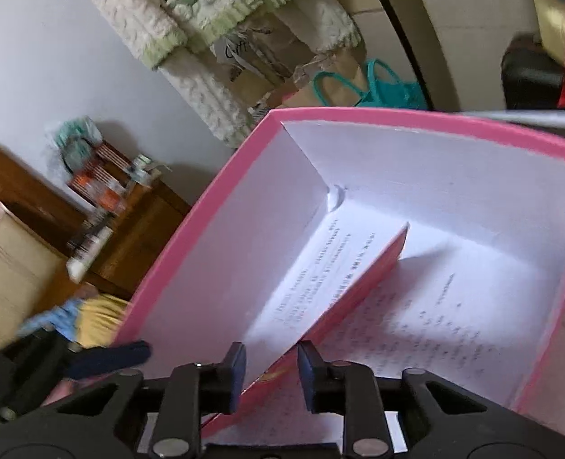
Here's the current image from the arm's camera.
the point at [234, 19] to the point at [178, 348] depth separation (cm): 47.6
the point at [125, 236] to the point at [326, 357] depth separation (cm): 81.6
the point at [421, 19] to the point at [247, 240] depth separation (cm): 51.5
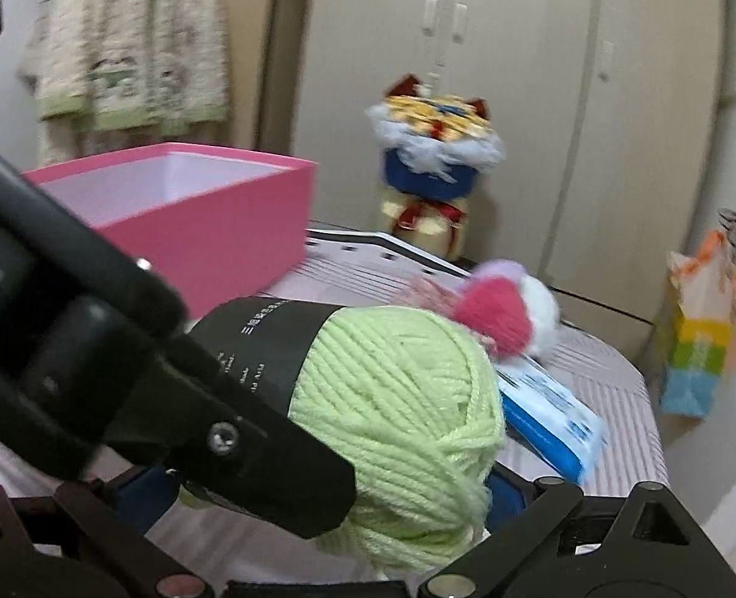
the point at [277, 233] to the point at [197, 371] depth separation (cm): 35.7
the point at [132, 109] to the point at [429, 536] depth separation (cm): 87.3
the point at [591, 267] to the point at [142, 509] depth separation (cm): 96.7
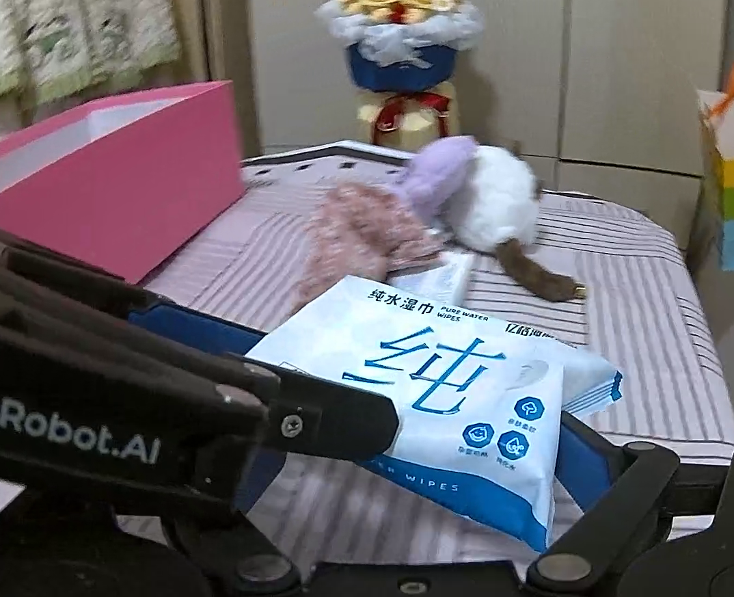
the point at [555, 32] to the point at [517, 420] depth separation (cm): 76.7
